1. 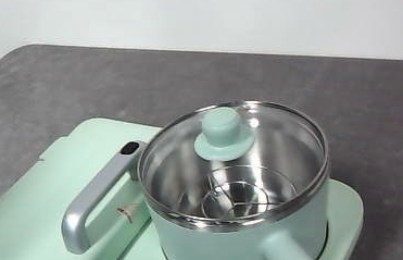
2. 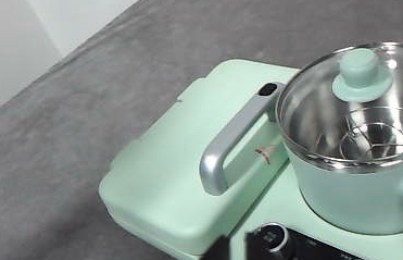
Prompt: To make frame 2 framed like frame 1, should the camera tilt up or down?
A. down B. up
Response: B

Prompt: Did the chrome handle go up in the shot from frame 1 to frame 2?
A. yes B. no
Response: A

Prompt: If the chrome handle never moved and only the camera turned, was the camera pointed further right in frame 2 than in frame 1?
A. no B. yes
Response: A

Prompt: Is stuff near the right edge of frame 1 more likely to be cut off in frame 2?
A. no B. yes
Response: B

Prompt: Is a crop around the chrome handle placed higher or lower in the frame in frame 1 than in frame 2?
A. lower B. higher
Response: A

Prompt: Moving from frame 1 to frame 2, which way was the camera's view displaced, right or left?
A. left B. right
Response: A

